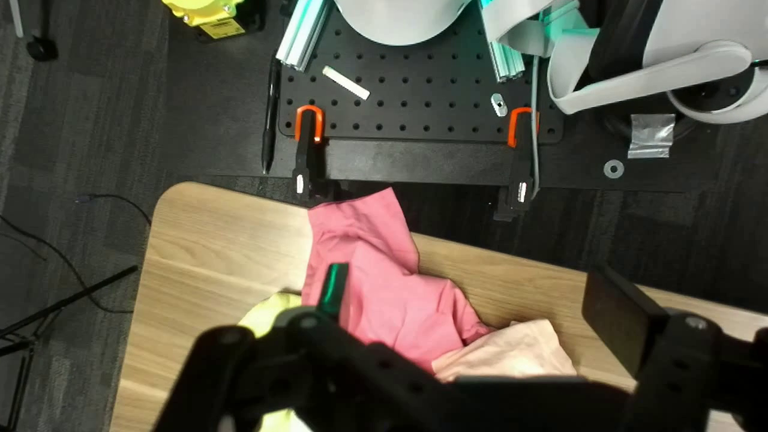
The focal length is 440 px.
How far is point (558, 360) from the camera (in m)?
0.471
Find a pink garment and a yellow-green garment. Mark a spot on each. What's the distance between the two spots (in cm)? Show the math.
Pink garment: pixel (406, 309), depth ≈ 50.3 cm
Yellow-green garment: pixel (265, 311), depth ≈ 53.7 cm
Difference across the image ≈ 17.1 cm
Depth difference = 53.7 − 50.3 = 3.4 cm
Distance = √(difference across the image² + depth difference²) = √(17.1² + 3.4²) = 17.4 cm
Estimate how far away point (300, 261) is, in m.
0.548
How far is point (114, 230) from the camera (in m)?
1.399
